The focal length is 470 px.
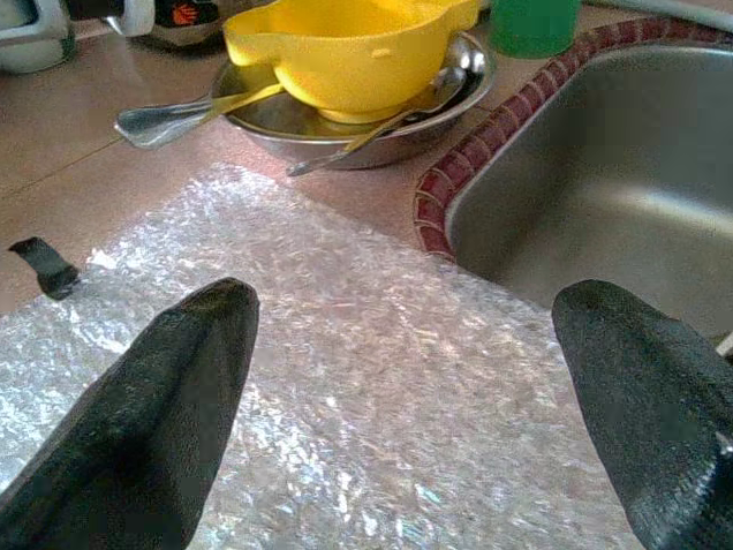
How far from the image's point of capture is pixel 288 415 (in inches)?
5.64

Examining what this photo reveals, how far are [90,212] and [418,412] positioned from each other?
0.207 meters

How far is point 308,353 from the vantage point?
6.22 inches

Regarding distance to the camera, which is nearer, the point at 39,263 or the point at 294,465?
the point at 294,465

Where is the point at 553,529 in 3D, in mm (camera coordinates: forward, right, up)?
(116, 46, -63)

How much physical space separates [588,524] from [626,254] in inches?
13.76

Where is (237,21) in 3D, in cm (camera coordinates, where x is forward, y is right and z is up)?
(25.3, -7.1, 14.0)

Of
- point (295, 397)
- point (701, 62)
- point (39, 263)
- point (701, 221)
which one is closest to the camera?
point (295, 397)

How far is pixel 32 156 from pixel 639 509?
353mm

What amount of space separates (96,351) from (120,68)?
29.4 cm

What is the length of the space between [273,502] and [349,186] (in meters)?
0.153

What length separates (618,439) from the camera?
0.253 ft

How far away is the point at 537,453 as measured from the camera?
0.420 ft

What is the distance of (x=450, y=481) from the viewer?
4.95 inches

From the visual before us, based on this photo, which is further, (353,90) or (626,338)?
(353,90)

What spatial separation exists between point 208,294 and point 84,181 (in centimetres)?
22.9

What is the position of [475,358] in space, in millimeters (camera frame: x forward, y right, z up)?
(150, 35, -27)

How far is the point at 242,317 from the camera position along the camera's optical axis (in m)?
0.092

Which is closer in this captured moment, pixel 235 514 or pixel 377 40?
pixel 235 514

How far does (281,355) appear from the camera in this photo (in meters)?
0.158

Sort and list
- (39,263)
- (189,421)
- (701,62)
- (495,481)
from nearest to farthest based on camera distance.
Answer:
1. (189,421)
2. (495,481)
3. (39,263)
4. (701,62)

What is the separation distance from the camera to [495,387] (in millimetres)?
142

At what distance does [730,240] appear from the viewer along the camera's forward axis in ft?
1.302
